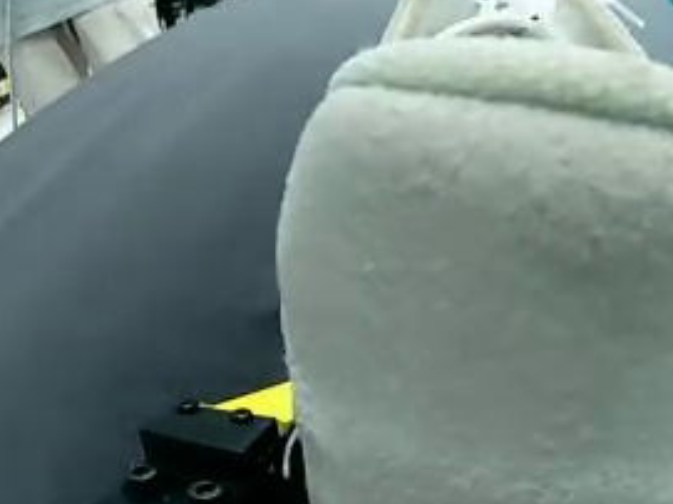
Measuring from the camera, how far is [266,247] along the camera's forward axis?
0.725ft

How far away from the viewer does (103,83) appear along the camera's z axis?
46.2 cm

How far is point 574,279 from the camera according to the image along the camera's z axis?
0.048m

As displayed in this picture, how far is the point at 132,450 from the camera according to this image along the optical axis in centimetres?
15.1

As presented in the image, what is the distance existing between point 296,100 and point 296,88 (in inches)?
1.07

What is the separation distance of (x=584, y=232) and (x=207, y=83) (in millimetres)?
407

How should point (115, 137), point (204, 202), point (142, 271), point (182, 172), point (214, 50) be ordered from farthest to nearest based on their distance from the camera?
point (214, 50)
point (115, 137)
point (182, 172)
point (204, 202)
point (142, 271)

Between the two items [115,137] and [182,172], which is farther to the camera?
[115,137]

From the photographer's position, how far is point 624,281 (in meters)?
0.046

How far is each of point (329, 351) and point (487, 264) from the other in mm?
24

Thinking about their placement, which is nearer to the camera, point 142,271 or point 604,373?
point 604,373

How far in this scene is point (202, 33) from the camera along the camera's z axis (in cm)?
56.2

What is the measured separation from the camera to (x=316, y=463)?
0.244ft

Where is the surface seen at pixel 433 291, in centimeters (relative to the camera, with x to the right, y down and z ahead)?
(1.0, 0.4, 5.5)

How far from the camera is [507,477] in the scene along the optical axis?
56 millimetres

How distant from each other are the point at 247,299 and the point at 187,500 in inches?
4.94

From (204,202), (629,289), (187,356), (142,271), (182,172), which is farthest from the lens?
(182,172)

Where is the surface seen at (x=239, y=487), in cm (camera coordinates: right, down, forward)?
(-1.8, 3.7, 7.8)

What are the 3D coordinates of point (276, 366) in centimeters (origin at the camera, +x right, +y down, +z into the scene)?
(-2.1, 3.7, 17.0)

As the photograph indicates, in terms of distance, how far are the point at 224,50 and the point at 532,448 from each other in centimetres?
49.3

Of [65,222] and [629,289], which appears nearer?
[629,289]

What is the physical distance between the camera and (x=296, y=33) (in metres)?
0.498

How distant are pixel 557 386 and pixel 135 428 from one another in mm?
147
